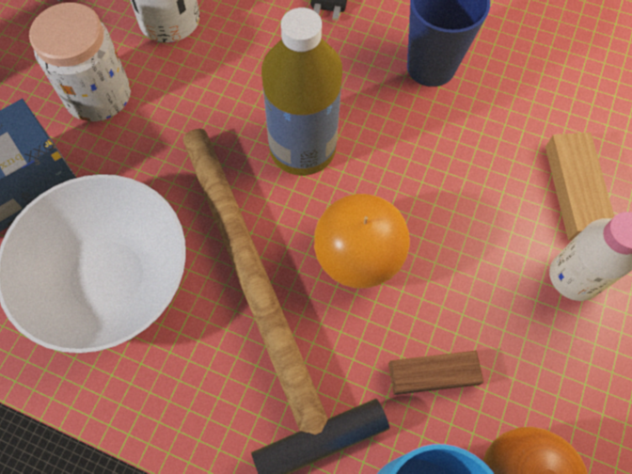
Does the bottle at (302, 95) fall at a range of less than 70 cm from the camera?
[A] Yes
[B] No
A
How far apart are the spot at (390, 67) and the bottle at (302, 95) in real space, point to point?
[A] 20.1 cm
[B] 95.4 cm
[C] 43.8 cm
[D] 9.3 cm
A
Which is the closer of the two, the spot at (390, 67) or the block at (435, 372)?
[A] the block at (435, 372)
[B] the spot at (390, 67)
A
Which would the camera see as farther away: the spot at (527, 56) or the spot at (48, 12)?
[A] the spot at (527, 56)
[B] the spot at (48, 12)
A
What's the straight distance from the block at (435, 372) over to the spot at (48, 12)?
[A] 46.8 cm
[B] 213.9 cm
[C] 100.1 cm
A
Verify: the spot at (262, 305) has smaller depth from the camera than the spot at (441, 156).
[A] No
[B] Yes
B
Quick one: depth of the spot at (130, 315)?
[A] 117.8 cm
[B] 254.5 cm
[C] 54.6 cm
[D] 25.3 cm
C
